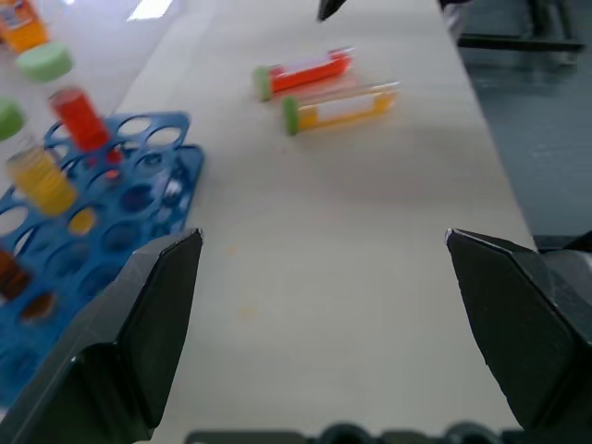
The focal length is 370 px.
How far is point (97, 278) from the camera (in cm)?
23.2
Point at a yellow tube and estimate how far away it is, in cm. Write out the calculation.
Pixel: (346, 105)
Opposite edges: (285, 116), (395, 100)
Apparent size = √((395 − 285)² + (116 − 100)²) = 111 px
Real size ≈ 10.9 cm
Distance from the camera = focal length × real size ÷ apparent size = 370 × 10.9 ÷ 111 = 36.3 cm
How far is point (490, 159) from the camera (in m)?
0.311
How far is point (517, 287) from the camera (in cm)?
7.0
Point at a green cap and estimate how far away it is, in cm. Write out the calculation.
Pixel: (43, 64)
Opposite edges: (23, 72), (69, 53)
Apparent size = √((69 − 23)² + (72 − 53)²) = 50 px
Real size ≈ 3.3 cm
Distance from the camera = focal length × real size ÷ apparent size = 370 × 3.3 ÷ 50 = 24.4 cm
